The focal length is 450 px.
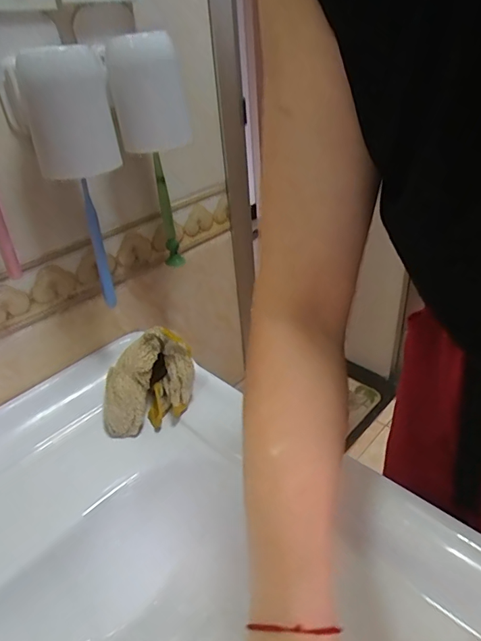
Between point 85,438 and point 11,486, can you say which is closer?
point 11,486

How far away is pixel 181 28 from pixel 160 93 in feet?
0.463

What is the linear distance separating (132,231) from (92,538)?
0.339 metres

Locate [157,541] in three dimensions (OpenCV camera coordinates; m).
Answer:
(-0.082, 0.219, 0.444)

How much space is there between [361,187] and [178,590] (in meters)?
0.397

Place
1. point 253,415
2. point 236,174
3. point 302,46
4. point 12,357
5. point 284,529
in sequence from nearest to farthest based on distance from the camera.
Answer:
point 302,46 < point 284,529 < point 253,415 < point 12,357 < point 236,174

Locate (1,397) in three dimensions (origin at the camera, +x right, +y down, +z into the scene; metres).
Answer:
(-0.267, 0.086, 0.500)

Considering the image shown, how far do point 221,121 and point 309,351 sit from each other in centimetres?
40.8

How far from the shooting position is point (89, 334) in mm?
552

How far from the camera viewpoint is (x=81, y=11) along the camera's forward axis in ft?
1.386

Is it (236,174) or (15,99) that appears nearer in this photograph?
(15,99)

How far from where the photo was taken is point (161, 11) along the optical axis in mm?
473

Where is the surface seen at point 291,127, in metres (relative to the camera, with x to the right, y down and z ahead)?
(0.029, -0.111, 0.257)

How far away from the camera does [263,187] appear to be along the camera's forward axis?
11.77 inches

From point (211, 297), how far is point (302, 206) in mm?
420

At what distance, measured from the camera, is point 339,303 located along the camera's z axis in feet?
1.022

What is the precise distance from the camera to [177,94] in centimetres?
44.1

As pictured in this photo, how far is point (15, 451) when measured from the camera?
1.529ft

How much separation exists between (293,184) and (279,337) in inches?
3.95

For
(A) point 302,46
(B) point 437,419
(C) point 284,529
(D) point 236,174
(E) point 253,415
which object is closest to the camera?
(A) point 302,46

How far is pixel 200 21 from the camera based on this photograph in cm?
52.1

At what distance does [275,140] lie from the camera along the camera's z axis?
0.902 feet

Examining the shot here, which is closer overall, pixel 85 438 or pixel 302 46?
pixel 302 46
